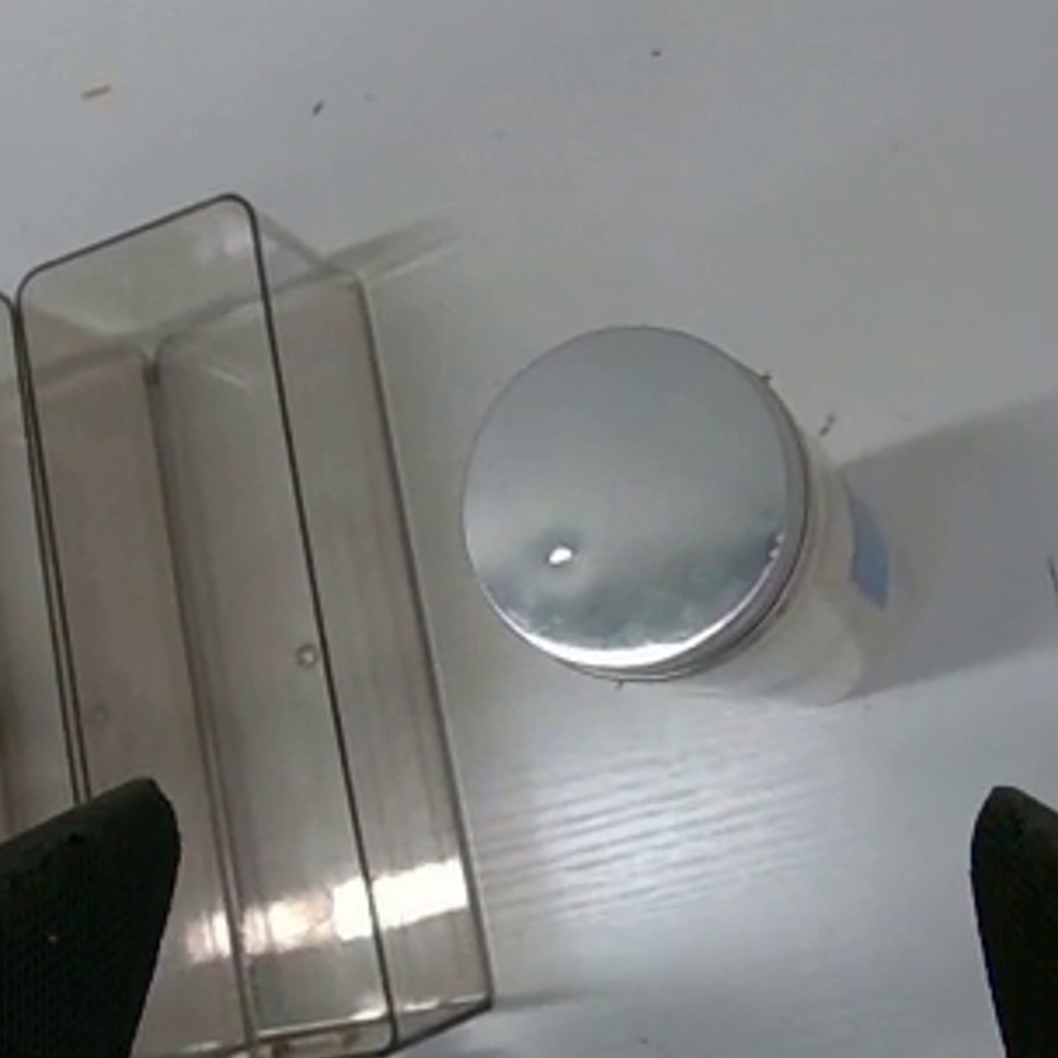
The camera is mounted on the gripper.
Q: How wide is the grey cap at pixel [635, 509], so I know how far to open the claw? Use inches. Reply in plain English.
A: Something like 2.3 inches.
